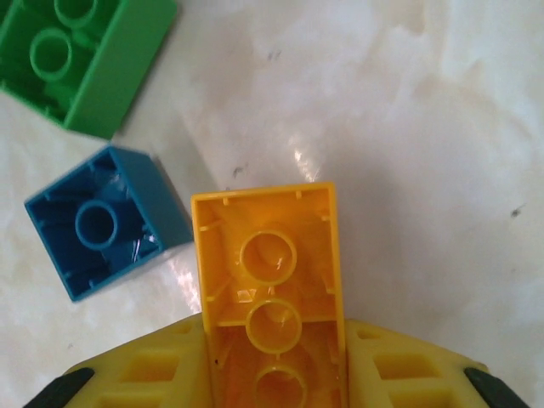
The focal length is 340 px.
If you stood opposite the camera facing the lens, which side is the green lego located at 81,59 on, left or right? right
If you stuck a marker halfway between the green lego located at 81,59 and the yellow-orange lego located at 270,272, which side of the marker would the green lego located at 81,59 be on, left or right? left
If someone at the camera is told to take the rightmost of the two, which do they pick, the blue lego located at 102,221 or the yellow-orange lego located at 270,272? the yellow-orange lego
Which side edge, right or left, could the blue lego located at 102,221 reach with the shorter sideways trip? left
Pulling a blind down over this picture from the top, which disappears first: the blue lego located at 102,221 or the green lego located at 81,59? the green lego
